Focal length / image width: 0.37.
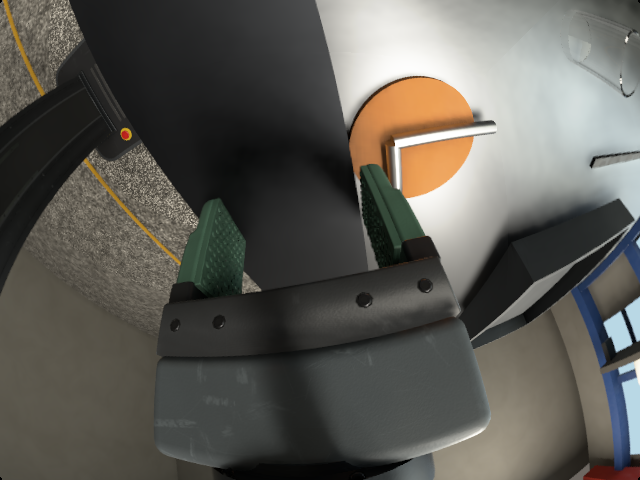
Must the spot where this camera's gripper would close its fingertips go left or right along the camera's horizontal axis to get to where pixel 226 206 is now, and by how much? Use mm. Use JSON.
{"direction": "left", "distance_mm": 37}

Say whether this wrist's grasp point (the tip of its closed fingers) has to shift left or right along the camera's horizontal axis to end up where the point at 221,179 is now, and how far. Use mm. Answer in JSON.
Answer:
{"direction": "left", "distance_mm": 35}

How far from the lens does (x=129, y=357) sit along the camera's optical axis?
219.5 centimetres

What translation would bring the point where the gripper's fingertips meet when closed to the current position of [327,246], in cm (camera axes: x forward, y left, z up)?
(3.0, -1.8, -2.2)

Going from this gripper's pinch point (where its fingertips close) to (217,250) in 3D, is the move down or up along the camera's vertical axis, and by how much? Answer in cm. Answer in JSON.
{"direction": "down", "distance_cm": 2.3}

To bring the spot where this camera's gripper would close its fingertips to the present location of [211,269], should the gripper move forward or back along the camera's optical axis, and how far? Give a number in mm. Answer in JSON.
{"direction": "back", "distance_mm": 35}

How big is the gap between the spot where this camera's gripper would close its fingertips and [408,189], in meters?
0.095

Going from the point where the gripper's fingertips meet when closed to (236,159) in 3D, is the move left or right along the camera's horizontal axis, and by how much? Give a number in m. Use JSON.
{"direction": "left", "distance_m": 0.025}

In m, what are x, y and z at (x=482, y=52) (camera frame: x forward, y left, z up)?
(0.093, -0.102, 0.118)

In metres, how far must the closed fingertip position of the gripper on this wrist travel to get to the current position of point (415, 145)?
0.083

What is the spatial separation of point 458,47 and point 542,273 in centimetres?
28.4

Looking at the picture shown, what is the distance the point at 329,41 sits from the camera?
0.094 metres

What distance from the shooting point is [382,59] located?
0.103m

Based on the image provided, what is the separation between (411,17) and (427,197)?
5.60 inches

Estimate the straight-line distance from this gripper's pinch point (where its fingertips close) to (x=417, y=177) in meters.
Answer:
0.097

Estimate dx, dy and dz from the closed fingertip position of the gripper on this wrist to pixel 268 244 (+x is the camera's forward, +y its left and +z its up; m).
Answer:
(0.021, 0.019, -0.021)

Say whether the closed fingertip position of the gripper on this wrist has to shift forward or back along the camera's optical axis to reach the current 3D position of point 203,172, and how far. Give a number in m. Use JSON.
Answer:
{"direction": "back", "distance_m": 0.026}

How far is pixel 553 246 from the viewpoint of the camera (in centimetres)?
22.5

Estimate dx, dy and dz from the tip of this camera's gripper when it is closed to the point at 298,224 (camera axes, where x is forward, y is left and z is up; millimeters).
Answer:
(11, -1, -9)

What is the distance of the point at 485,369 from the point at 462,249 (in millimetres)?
3012
